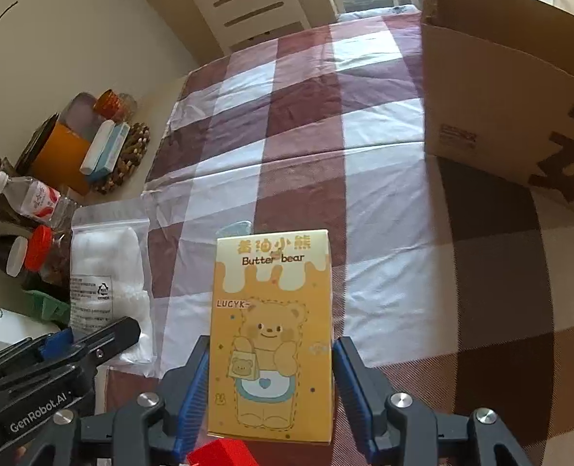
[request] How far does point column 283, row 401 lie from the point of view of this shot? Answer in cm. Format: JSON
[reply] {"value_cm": 8.9}
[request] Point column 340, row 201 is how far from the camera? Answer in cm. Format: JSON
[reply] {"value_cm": 31.0}
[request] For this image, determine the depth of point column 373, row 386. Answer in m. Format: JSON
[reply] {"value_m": 0.079}
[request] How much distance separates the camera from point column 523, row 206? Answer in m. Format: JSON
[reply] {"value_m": 0.234}
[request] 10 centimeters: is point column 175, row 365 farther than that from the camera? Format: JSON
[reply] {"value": true}
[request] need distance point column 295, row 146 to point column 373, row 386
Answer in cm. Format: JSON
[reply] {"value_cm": 32.6}
